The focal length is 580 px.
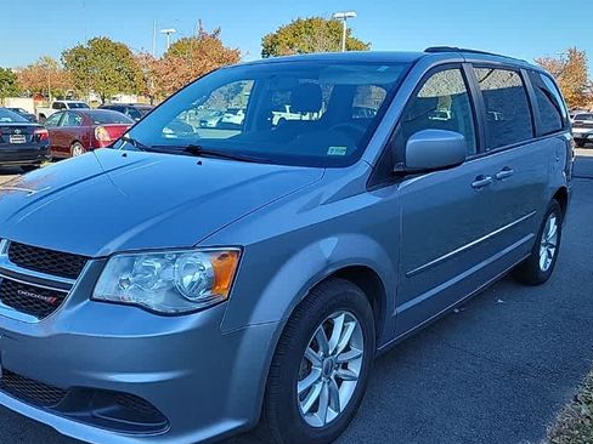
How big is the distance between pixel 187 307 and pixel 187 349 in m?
0.15

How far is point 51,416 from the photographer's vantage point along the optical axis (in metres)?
2.18

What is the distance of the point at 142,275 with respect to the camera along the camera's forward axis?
2.09m

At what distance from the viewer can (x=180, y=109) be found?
3802 mm

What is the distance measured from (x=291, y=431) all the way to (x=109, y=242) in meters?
1.11

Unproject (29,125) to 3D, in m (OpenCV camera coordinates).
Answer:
(-5.49, -1.99, 11.79)

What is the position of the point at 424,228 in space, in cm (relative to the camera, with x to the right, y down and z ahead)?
(68, 4, 314)

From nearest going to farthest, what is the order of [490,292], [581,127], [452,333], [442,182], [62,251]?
1. [62,251]
2. [442,182]
3. [452,333]
4. [490,292]
5. [581,127]

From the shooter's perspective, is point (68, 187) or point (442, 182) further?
point (442, 182)

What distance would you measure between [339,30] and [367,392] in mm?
55054

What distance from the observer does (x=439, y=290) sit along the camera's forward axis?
3.46 m

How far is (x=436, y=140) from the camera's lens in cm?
285

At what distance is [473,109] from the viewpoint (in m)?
3.79

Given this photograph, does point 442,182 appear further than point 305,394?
Yes

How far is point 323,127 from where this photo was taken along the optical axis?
3089 mm

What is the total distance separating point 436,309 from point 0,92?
7964 cm

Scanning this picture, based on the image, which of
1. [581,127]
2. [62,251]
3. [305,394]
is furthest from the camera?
[581,127]

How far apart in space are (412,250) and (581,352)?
1672 millimetres

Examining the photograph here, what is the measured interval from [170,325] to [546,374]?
8.38 feet

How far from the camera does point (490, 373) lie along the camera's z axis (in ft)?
11.8

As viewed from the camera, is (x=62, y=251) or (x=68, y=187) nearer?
(x=62, y=251)

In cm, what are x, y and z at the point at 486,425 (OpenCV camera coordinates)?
(96, 103, 299)

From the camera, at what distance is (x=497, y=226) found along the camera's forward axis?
409 cm
